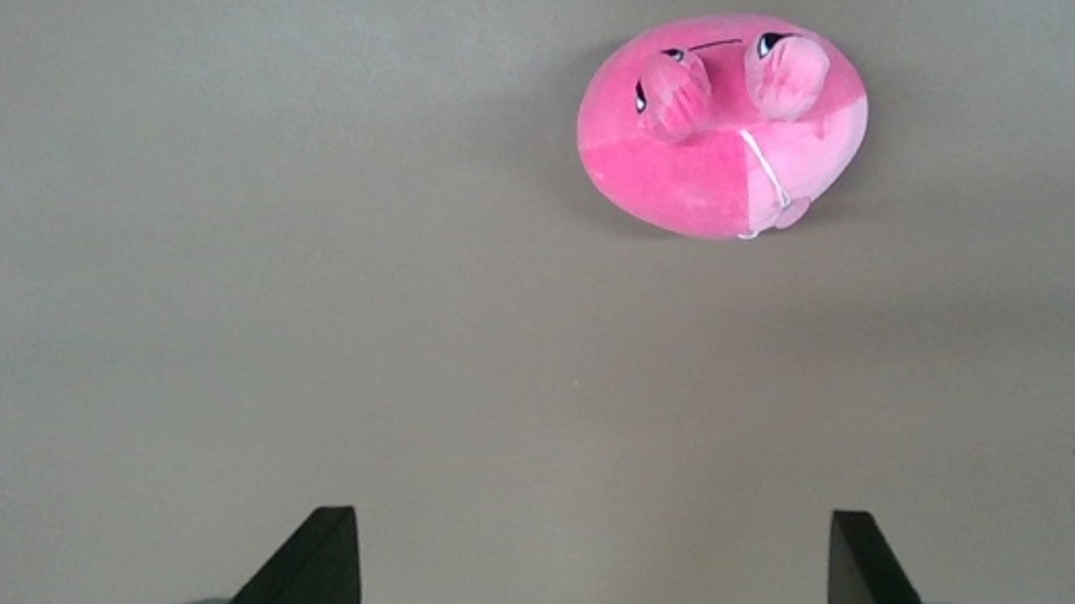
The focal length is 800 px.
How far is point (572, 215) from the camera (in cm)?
63.2
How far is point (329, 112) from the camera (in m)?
0.62
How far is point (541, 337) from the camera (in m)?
0.65
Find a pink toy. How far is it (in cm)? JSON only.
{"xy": [723, 122], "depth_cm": 46.6}
